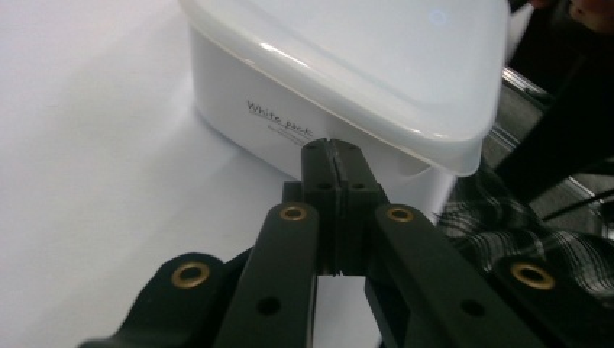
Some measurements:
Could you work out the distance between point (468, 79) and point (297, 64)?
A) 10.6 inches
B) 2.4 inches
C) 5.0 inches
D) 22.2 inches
B)
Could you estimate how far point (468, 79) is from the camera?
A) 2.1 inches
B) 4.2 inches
B)
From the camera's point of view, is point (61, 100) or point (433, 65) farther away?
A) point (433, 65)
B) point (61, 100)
B)
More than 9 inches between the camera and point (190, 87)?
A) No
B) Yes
A)
